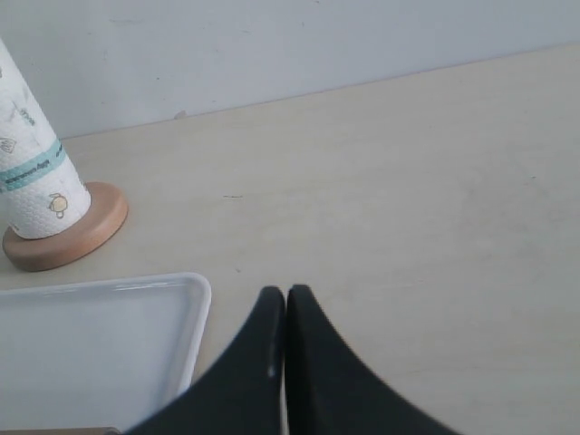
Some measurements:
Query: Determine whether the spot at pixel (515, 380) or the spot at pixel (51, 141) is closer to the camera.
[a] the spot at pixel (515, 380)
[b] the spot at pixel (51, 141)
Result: a
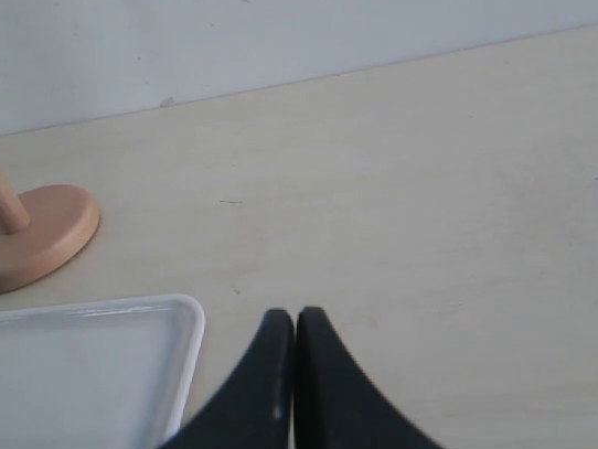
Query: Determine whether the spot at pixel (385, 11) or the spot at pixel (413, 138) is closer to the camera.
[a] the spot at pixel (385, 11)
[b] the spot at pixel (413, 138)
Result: b
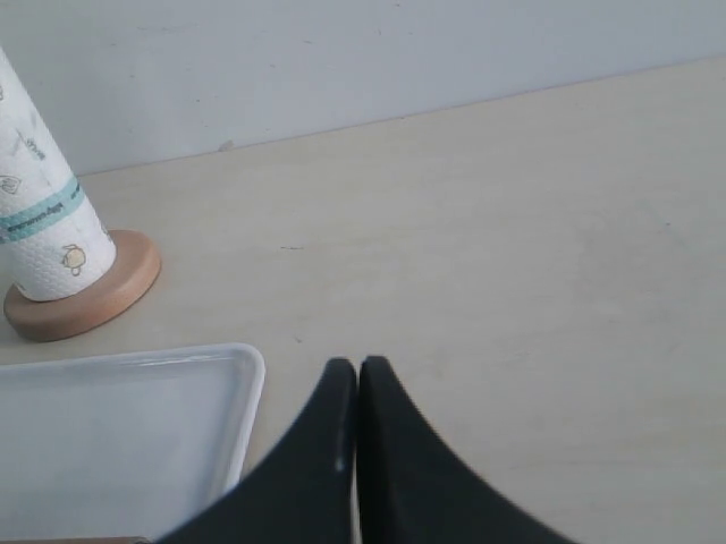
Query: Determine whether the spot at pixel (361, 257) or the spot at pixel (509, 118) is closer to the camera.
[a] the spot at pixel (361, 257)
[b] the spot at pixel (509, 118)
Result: a
